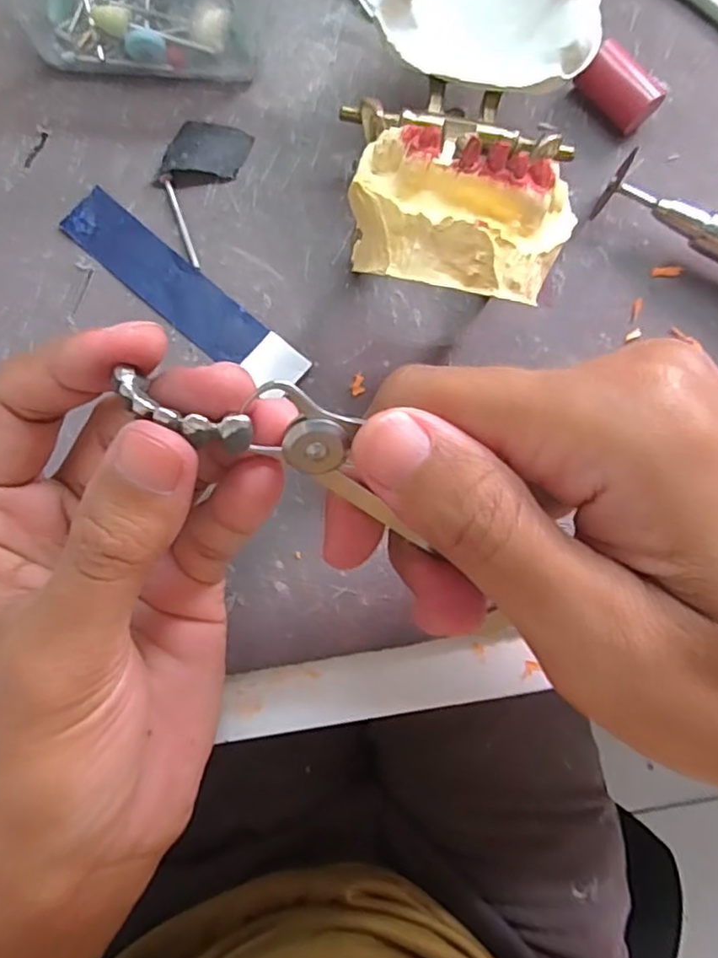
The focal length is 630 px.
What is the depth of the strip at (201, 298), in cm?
22.1
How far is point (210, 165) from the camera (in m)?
0.227
